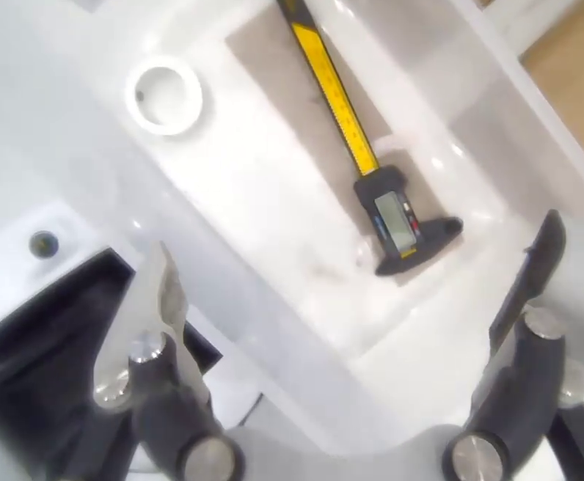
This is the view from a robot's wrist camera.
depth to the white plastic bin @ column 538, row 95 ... 14 cm
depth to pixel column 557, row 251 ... 8 cm
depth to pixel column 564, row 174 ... 16 cm
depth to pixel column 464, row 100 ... 19 cm
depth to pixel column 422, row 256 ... 25 cm
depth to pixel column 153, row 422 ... 7 cm
